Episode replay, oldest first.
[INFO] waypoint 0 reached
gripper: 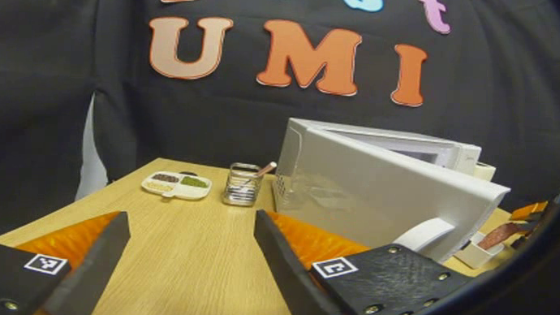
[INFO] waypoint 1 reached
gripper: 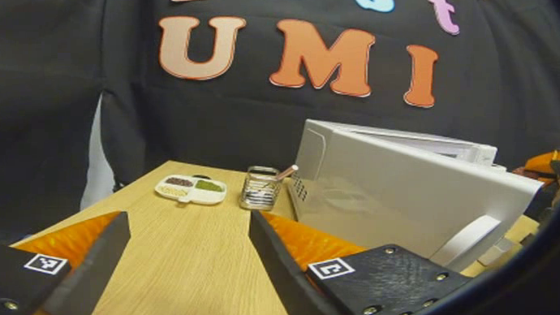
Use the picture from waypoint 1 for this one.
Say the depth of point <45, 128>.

Approximately 598 millimeters.

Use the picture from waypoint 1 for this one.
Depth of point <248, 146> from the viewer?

I'd say 921 millimeters.

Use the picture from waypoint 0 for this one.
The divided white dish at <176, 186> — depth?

It's 607 millimeters away.

